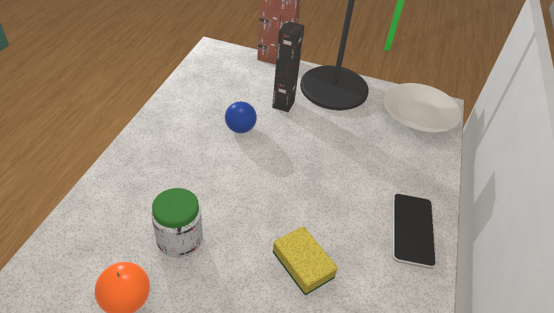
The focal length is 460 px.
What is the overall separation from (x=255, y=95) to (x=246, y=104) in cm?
13.6

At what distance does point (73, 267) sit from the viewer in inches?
28.33

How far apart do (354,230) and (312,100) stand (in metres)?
0.356

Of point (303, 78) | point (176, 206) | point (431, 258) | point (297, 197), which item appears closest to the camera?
point (176, 206)

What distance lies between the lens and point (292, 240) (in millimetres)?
747

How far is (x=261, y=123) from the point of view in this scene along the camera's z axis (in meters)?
0.994

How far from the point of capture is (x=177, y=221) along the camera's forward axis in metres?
0.679

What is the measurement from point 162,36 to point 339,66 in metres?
1.566

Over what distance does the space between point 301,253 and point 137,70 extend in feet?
5.479

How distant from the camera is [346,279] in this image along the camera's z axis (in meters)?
0.741

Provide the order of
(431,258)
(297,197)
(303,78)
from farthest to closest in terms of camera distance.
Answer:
(303,78)
(297,197)
(431,258)

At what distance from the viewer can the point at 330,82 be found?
42.96 inches

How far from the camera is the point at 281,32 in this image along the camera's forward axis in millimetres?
896

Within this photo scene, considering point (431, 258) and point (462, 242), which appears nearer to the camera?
point (431, 258)

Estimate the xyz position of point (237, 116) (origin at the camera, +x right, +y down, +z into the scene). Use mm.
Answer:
(-79, -81, 919)

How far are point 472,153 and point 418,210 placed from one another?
262 mm

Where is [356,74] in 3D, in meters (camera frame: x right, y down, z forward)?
(0.195, -0.203, 1.122)

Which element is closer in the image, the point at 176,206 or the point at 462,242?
the point at 176,206

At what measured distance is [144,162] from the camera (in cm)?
88.8

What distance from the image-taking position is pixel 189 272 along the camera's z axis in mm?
729

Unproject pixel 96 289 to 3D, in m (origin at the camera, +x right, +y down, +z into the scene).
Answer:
(-0.253, 0.187, 0.639)

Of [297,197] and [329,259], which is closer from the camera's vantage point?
[329,259]

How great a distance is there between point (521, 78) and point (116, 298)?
2.498ft
